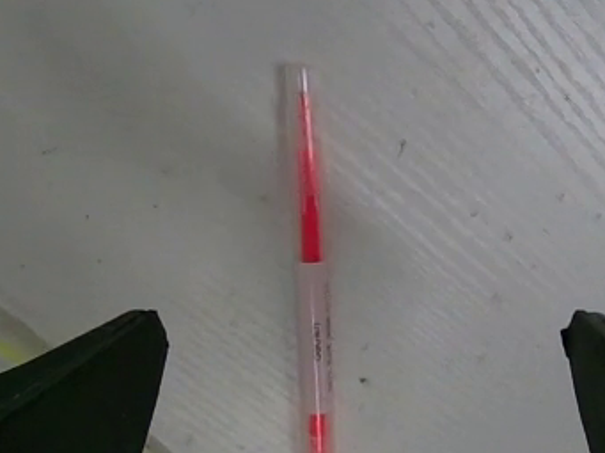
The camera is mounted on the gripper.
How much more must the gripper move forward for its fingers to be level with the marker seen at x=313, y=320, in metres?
The marker seen at x=313, y=320 lies ahead of the gripper tips, along the gripper axis, by 0.030 metres.
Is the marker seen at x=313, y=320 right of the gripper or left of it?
Compared with the jaws, the marker seen at x=313, y=320 is off to the left.
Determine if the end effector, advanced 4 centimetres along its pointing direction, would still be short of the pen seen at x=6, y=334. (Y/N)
N
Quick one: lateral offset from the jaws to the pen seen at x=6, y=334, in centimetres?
The sideways correction needed to align the end effector with the pen seen at x=6, y=334 is 10.0 centimetres left.
